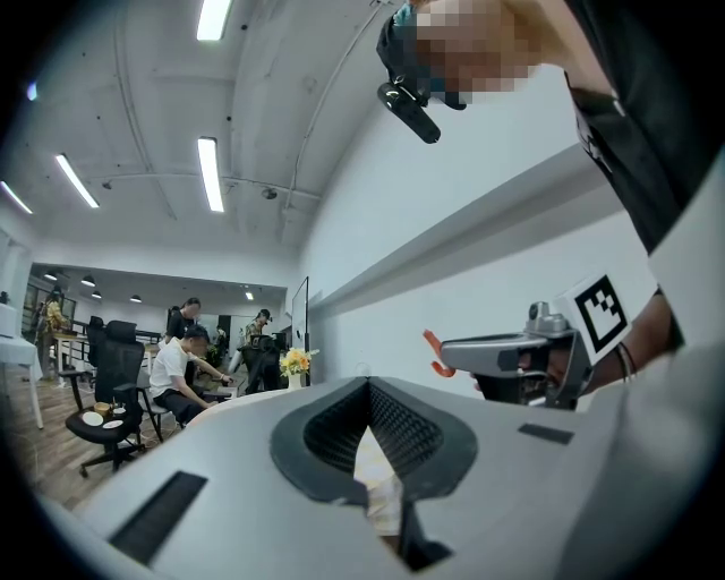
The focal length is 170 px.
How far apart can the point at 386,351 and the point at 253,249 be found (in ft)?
11.13

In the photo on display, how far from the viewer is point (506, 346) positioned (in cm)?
12.2

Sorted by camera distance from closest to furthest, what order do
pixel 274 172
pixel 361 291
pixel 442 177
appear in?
pixel 442 177 < pixel 361 291 < pixel 274 172

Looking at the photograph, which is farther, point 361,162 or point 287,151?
point 287,151

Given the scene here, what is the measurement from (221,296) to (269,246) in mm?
3119

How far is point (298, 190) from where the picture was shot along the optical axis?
2.07m

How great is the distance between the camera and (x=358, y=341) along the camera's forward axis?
52.73 inches

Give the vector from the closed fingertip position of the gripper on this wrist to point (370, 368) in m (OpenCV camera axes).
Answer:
(0.042, 0.496, 1.047)

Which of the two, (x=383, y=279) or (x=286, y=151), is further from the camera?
(x=286, y=151)

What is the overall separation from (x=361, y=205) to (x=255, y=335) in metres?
1.79

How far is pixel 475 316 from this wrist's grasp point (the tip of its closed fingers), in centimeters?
64.8

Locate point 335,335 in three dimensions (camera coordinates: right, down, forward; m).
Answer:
(-0.294, 0.464, 1.749)

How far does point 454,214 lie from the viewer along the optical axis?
53.3 centimetres

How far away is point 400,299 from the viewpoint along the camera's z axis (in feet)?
3.20

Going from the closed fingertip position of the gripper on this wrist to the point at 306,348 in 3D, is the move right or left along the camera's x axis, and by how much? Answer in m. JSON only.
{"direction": "left", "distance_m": 0.542}

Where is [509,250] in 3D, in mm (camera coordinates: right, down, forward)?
(520, -147, 496)

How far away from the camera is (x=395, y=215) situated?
811mm

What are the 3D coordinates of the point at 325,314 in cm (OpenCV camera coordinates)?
(-47.3, 28.0, 207.4)

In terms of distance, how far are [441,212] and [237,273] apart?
3.57 metres

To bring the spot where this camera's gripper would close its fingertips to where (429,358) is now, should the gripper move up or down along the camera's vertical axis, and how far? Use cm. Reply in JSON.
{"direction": "down", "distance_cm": 26.7}

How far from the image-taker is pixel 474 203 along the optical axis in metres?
0.47

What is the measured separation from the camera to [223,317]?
456.2 centimetres

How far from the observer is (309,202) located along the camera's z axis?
237.5 cm

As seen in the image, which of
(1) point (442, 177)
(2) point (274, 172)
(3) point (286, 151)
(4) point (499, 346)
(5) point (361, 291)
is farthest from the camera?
(2) point (274, 172)

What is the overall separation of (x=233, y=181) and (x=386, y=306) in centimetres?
267.5

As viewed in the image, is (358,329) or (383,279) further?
(358,329)

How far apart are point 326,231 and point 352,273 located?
926 millimetres
